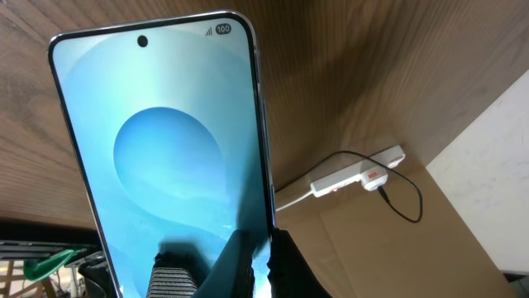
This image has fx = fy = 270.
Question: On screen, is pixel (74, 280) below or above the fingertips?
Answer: Pixel (74, 280) appears below the fingertips in the shot.

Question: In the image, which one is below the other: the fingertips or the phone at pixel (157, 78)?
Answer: In the image, the fingertips are below the phone at pixel (157, 78).

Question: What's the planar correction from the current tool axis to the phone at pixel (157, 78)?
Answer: Move 3.1 cm left and 5.6 cm up.

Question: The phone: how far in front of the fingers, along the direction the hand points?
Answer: 0.9 cm from the fingertips.

